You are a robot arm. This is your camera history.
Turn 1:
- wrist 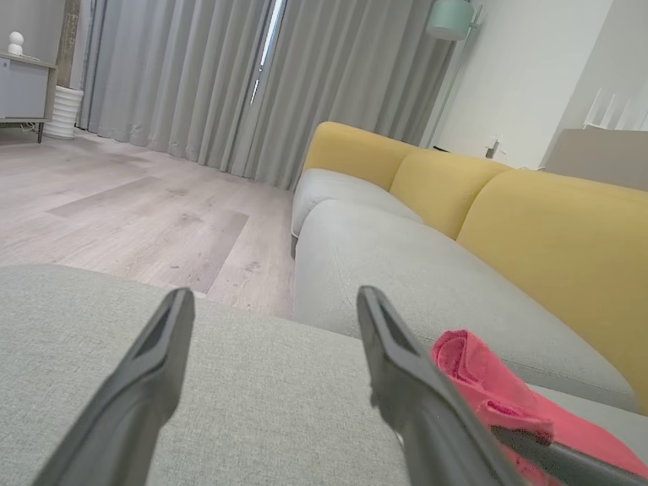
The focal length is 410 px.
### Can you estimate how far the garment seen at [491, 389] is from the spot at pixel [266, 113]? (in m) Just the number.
3.55

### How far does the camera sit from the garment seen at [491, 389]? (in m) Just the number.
0.28

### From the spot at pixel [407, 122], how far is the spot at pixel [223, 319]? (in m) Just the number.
3.52

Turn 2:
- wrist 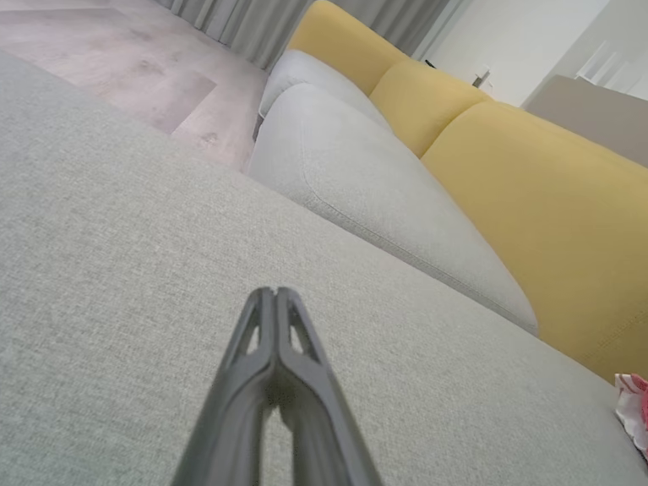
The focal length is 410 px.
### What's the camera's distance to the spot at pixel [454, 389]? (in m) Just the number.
0.29

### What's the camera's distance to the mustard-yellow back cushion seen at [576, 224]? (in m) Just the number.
0.93

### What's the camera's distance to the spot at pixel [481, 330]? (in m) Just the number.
0.43

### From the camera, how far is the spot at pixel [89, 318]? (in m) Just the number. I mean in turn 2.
0.16

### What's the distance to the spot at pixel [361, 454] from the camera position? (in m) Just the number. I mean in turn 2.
0.06

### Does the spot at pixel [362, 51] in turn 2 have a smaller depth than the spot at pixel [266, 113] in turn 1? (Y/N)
Y

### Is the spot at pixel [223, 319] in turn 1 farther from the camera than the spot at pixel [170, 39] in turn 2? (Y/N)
N

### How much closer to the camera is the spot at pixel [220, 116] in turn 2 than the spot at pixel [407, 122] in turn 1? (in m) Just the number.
1.87

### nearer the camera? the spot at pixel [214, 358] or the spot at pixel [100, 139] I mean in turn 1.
spot at pixel [214, 358]

